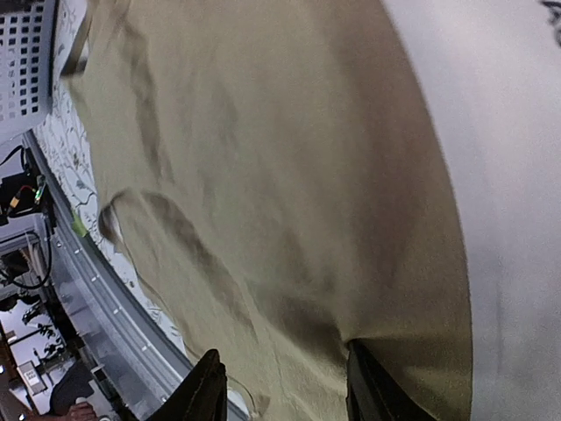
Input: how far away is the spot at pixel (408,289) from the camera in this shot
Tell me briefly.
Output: From where the picture was taken, the spot at pixel (408,289) is about 76 millimeters away.
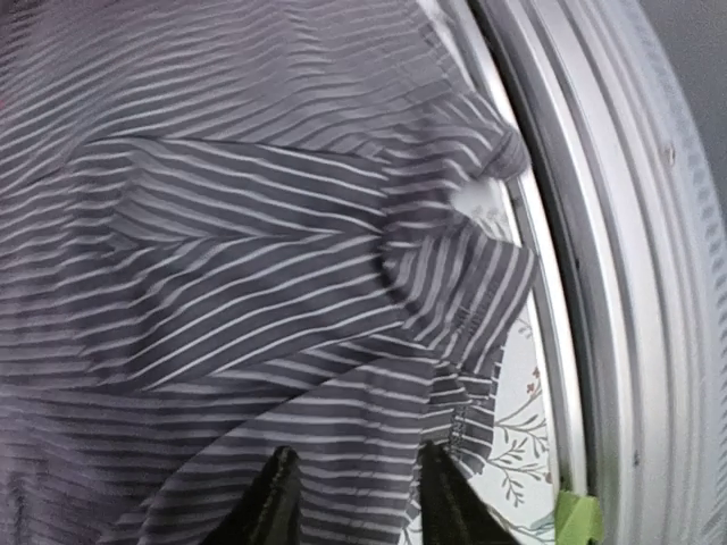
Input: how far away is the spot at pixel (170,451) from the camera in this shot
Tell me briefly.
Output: From where the picture was taken, the spot at pixel (170,451) is about 117 millimeters away.
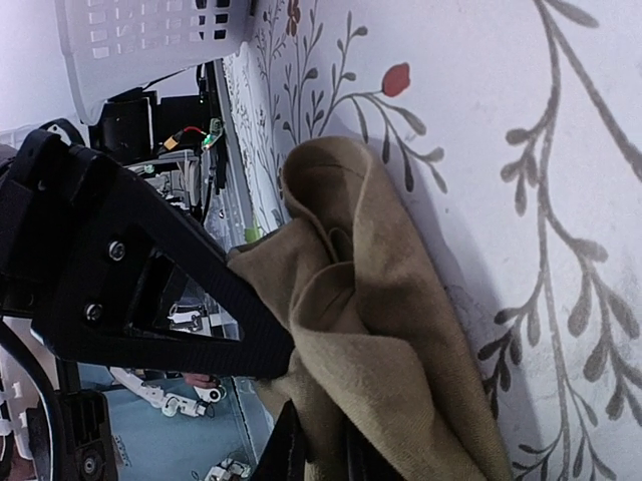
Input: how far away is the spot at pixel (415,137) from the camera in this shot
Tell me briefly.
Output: From where the picture was taken, the spot at pixel (415,137) is about 68 millimeters away.
